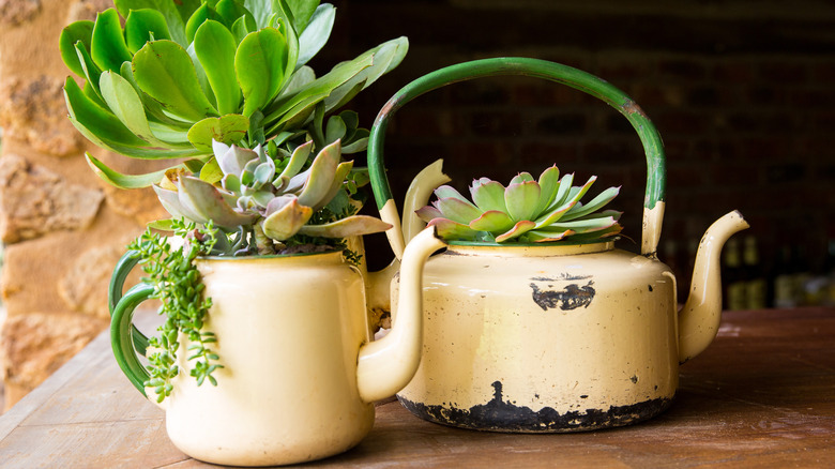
Q1. Looking at the cream enamel teapot near <551, 302>, how wide is it, in centimeters? Number only.
A1. 29.0

Q2. Looking at this photo, is the green echeveria rosette near <269, 194> or the green arched teapot handle near <552, 76> farther from where the picture was taken?
A2. green arched teapot handle

Q3. Depth to the cream enamel teapot near <551, 302>, please. [centimeters] Number only.
A3. 81.9

Q4. How long is the green echeveria rosette near <269, 194> from one end to the other, in centimeters? Number only.
A4. 16.6

Q5. What is the length of the teapot spout near <404, 331> at its widest or tallest, whichever is longer, in centimeters? Number only.
A5. 13.0

Q6. Let me know whether the green arched teapot handle near <552, 76> exceeds 10 cm in width. Return a boolean.
A6. true

